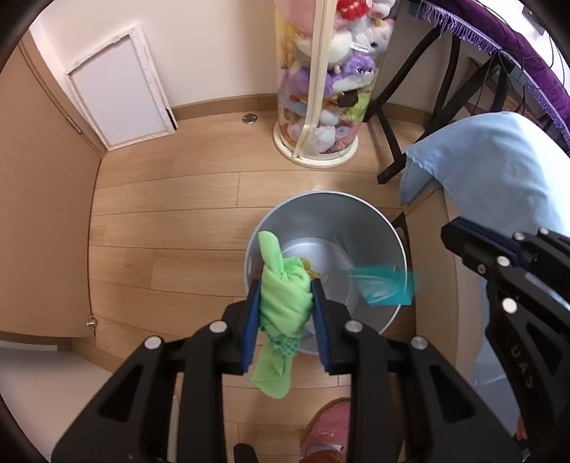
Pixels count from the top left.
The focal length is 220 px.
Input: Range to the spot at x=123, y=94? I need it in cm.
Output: 51.4cm
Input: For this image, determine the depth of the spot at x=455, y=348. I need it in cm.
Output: 23.7cm
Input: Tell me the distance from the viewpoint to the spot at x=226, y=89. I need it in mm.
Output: 654mm
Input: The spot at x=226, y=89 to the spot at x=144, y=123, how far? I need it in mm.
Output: 363mm
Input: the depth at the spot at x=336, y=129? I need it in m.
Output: 0.550m
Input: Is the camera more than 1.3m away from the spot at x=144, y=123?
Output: No
